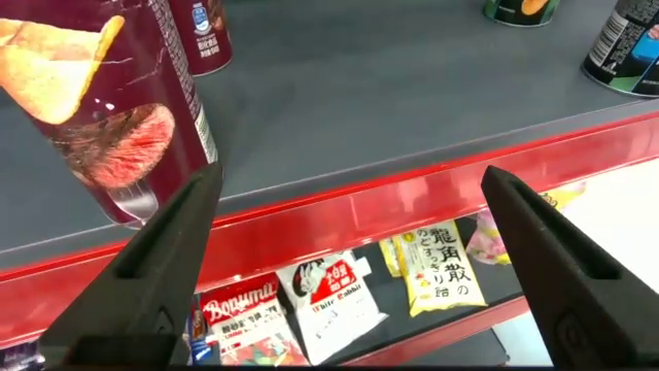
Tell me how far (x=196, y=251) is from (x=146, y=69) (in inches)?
2.44

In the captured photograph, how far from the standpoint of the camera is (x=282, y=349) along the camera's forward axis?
0.507 m

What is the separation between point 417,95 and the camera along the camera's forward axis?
0.806 feet

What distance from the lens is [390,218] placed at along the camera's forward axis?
0.199 meters

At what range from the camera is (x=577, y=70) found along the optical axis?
0.879 ft

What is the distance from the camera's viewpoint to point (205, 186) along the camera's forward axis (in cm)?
10.9

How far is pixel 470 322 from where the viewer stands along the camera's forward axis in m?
0.567

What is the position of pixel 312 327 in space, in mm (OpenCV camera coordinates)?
(-26, 211, 525)

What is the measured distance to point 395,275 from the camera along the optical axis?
1.963 feet

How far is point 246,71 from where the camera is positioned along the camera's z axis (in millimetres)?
269

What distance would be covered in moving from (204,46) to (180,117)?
146 mm

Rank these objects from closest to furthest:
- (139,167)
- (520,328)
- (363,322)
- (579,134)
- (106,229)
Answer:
(139,167) → (106,229) → (579,134) → (363,322) → (520,328)

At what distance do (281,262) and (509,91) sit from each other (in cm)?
20.6

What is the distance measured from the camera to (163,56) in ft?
0.372

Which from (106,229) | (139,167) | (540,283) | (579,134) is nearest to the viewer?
(540,283)

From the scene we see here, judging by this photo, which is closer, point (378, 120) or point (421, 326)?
point (378, 120)

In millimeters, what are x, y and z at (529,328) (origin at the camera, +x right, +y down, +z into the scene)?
(630, 425, 1045)

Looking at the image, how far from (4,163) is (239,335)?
1.276 feet

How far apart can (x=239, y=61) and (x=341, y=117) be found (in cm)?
11.5

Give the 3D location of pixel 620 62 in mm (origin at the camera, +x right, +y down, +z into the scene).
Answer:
(216, -97, 246)

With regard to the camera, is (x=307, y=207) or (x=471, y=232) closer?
(x=307, y=207)

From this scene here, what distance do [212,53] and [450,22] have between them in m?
0.233

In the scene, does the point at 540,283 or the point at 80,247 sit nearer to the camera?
the point at 540,283
